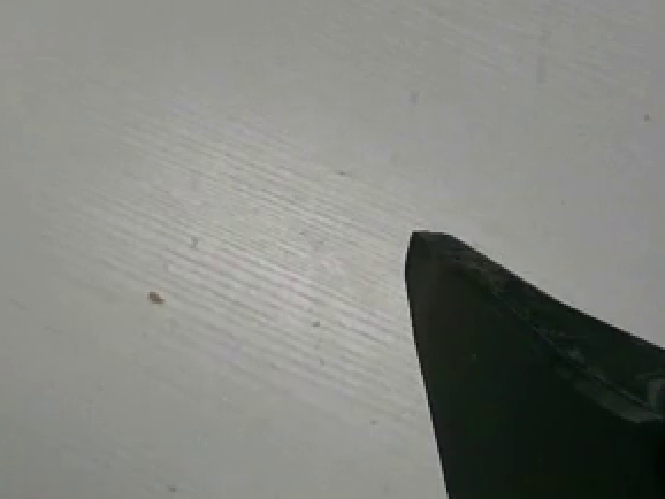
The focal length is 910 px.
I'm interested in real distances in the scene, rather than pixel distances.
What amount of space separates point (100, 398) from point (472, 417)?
285mm

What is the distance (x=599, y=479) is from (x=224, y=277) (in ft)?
1.05

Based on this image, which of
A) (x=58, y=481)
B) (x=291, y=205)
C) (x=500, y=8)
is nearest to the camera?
(x=58, y=481)

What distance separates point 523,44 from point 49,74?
22.8 centimetres

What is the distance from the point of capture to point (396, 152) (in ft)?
1.40

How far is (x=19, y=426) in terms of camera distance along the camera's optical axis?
373 mm

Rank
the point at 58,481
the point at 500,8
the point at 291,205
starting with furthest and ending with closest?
the point at 500,8 > the point at 291,205 > the point at 58,481

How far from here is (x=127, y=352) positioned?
1.267 ft

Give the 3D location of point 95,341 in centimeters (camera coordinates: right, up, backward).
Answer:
(-10.2, -4.0, -38.5)

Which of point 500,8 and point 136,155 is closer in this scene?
point 136,155

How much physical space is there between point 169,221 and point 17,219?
0.221ft

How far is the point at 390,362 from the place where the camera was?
1.340 feet

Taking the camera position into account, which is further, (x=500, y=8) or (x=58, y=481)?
(x=500, y=8)

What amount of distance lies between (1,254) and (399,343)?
0.18m

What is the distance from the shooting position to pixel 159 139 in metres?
0.41

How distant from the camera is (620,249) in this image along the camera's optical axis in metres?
0.44

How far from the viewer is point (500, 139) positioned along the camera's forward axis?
0.44 metres

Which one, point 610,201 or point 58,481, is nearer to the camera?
point 58,481

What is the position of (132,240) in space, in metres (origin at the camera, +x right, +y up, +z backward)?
(-0.088, 0.004, -0.395)

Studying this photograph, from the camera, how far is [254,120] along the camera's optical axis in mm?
415

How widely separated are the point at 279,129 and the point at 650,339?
19.0cm

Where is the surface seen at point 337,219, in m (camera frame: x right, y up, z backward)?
(0.001, 0.014, -0.415)

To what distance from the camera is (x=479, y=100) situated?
43.8 cm
